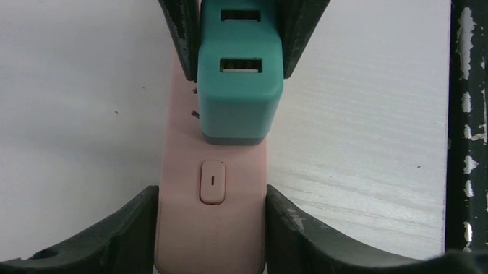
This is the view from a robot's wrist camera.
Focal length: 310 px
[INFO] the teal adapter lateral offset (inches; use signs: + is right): 0.4
